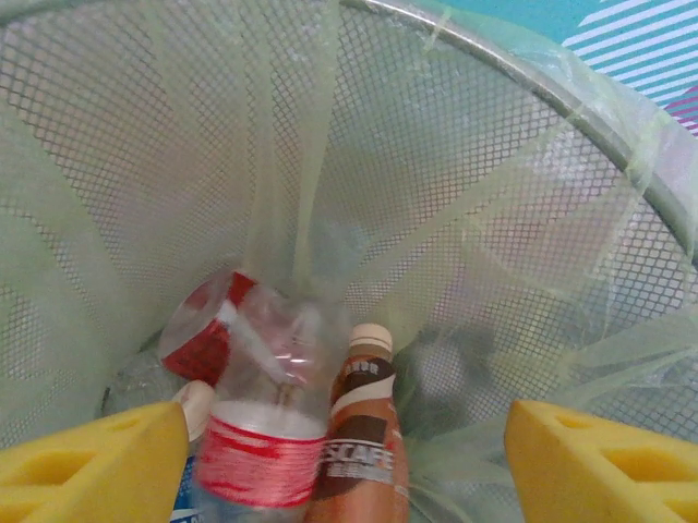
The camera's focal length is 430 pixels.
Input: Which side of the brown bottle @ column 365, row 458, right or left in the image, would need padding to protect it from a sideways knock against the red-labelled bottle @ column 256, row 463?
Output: left
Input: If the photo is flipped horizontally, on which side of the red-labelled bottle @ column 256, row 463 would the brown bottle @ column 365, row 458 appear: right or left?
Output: left
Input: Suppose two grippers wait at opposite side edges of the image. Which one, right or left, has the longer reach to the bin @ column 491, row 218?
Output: left
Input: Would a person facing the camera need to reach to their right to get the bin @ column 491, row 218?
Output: no
